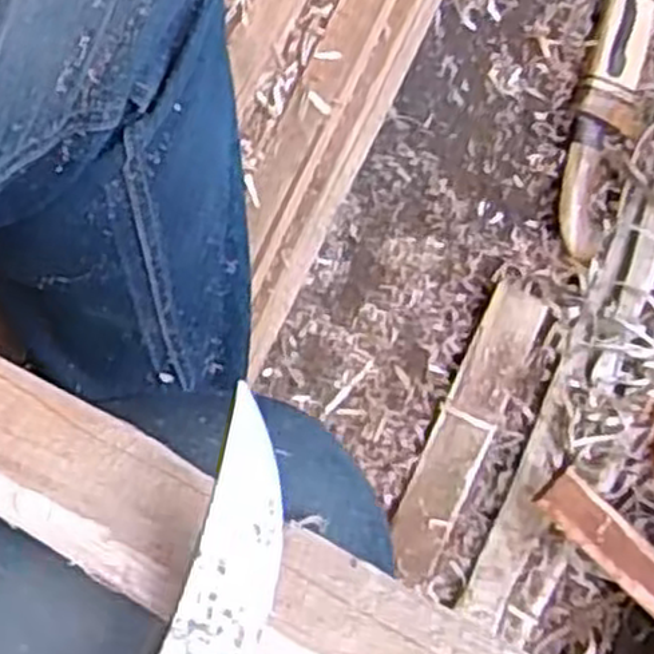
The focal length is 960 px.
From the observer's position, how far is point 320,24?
70.2cm

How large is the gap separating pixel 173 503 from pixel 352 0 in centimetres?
52.2

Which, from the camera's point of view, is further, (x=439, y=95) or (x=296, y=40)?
(x=439, y=95)

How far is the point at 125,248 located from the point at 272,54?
0.286 meters

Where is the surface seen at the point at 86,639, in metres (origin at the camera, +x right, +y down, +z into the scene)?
(-0.068, 0.087, 0.277)

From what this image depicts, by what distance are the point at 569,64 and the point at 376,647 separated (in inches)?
32.78

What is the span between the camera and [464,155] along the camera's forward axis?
94.1 cm

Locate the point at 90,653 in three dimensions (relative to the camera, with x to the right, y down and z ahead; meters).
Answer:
(-0.067, 0.091, 0.277)

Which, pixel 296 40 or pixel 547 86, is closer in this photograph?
pixel 296 40

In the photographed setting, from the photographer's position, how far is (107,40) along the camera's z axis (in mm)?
376

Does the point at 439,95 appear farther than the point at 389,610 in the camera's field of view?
Yes

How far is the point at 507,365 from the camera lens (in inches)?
37.48

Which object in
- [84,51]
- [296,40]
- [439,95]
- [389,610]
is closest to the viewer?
[389,610]

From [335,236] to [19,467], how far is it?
63.7 centimetres

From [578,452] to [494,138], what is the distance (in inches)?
12.06

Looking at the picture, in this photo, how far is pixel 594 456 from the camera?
3.100 feet

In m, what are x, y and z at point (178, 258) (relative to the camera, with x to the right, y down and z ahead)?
(-0.077, -0.035, 0.494)

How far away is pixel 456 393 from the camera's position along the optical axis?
0.954 meters

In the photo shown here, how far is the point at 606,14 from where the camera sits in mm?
990

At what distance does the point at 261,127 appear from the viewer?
69.5 centimetres

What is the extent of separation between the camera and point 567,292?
980mm

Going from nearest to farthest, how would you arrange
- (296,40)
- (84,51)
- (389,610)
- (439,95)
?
(389,610)
(84,51)
(296,40)
(439,95)

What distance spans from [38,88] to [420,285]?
24.38 inches
